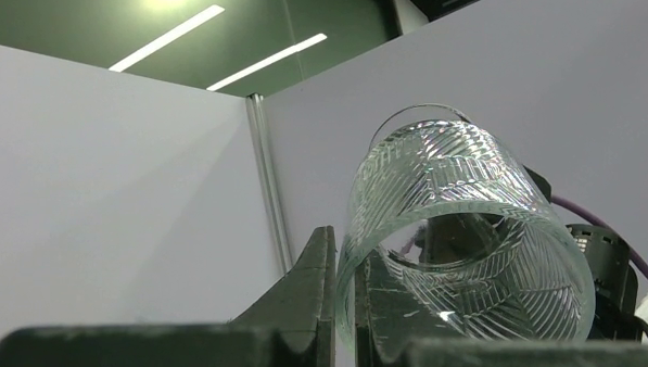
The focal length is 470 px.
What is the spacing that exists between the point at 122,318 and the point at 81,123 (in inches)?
12.55

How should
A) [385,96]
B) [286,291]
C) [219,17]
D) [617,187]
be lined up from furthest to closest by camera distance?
[219,17]
[385,96]
[617,187]
[286,291]

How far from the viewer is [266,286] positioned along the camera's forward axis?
104.5 centimetres

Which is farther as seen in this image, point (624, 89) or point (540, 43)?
point (540, 43)

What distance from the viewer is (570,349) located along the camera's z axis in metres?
0.032

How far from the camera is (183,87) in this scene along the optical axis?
3.177 ft

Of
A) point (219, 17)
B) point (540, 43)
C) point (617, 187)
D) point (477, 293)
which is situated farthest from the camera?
point (219, 17)

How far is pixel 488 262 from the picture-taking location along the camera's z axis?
155 millimetres

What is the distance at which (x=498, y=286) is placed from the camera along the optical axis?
0.151 m

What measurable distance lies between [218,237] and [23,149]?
385 mm

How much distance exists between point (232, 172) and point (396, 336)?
0.990 m

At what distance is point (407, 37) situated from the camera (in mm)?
925

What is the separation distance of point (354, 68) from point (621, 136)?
0.519 meters

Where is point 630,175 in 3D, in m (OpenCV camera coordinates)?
(0.490, -0.013, 0.724)

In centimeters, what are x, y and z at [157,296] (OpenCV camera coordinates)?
(-28.4, 19.4, 81.5)

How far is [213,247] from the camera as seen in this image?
0.943 meters

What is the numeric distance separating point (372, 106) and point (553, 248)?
864mm

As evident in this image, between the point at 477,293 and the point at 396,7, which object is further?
the point at 396,7

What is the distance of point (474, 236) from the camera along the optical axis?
0.159 m

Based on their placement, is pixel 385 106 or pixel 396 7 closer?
pixel 385 106

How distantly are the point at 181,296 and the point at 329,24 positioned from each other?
4.846 feet

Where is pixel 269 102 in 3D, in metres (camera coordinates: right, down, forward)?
(-0.128, -0.193, 1.125)

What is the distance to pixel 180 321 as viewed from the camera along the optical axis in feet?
2.758
